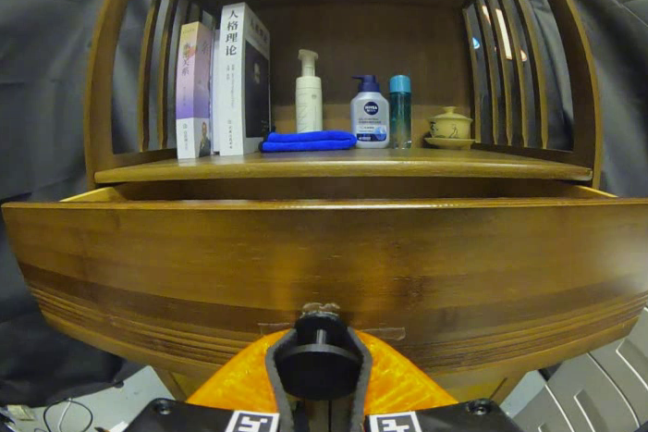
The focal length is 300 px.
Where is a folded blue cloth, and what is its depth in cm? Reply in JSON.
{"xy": [310, 141], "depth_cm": 41.6}
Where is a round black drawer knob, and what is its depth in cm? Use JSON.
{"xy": [320, 358], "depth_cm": 10.7}
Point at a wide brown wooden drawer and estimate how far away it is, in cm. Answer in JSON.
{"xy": [338, 266], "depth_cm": 13.8}
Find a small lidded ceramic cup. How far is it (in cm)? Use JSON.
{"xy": [450, 126], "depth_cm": 45.1}
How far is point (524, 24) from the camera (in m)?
0.272
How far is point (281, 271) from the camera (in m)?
0.141
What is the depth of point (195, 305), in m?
0.151
